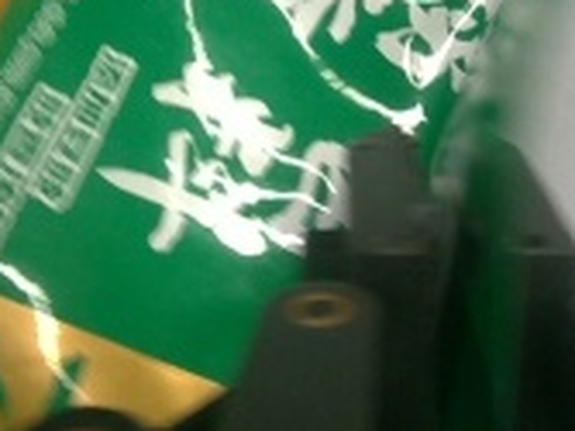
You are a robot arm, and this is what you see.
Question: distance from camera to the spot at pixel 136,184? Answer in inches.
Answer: around 4.7 in

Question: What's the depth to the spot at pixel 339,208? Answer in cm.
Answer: around 11.4 cm

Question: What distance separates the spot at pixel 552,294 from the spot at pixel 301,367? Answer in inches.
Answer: around 1.1 in

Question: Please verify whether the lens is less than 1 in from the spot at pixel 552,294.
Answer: nope

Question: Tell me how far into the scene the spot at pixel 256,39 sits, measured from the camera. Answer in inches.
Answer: around 4.8 in

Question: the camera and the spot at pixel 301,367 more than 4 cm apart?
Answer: yep

